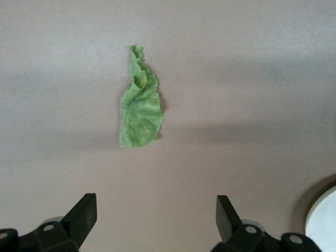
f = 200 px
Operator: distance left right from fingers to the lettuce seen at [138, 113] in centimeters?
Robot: left: 3.7
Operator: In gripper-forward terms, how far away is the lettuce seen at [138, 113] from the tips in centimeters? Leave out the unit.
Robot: 15.2
